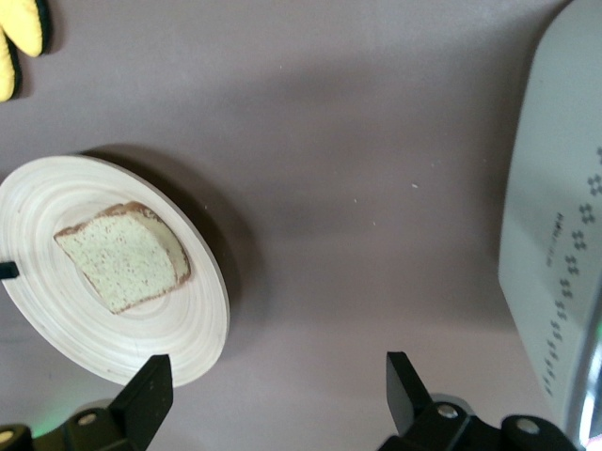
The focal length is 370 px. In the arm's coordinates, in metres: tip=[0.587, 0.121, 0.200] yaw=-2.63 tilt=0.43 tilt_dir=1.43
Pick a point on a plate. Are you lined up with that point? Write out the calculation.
Plate: at (53, 193)
Going straight down, the gripper lands at: (346, 200)
Offset right in the picture ≈ -0.309 m
Offset up in the picture ≈ -0.009 m
Picture right, in the arm's axes = (cos(yaw), sin(yaw)) = (cos(-2.63), sin(-2.63)) = (-0.872, -0.490)
Picture up, in the arm's axes = (-sin(yaw), cos(yaw)) = (0.490, -0.872)
Move = offset right × picture right + offset up × picture up = -0.309 × (-0.872, -0.490) + (-0.009) × (0.490, -0.872) = (0.265, 0.159) m
Goal = tip + move = (0.587, 0.121) + (0.265, 0.159) = (0.852, 0.280) m
Length of the move = √(0.265² + 0.159²) = 0.309 m
Lined up (within 0.02 m)? 0.309 ≥ 0.02, so no
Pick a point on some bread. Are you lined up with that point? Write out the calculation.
Bread: at (130, 256)
Going straight down, the gripper lands at: (346, 200)
Offset right in the picture ≈ -0.221 m
Offset up in the picture ≈ -0.069 m
Picture right, in the arm's axes = (cos(yaw), sin(yaw)) = (cos(-2.63), sin(-2.63)) = (-0.872, -0.490)
Picture up, in the arm's axes = (-sin(yaw), cos(yaw)) = (0.490, -0.872)
Move = offset right × picture right + offset up × picture up = -0.221 × (-0.872, -0.490) + (-0.069) × (0.490, -0.872) = (0.159, 0.168) m
Goal = tip + move = (0.587, 0.121) + (0.159, 0.168) = (0.746, 0.289) m
Length of the move = √(0.159² + 0.168²) = 0.231 m
Lined up (within 0.02 m)? 0.231 ≥ 0.02, so no
